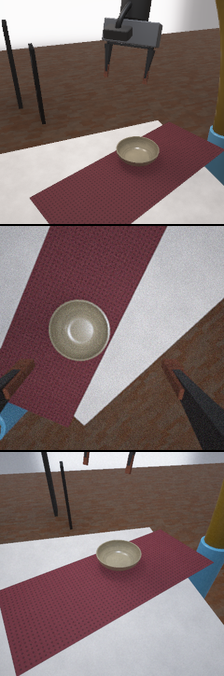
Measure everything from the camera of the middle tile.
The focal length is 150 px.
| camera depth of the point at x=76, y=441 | 51.6 inches. |
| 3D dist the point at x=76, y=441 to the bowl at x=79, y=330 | 54.1 inches. |
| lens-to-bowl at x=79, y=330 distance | 13.5 inches. |
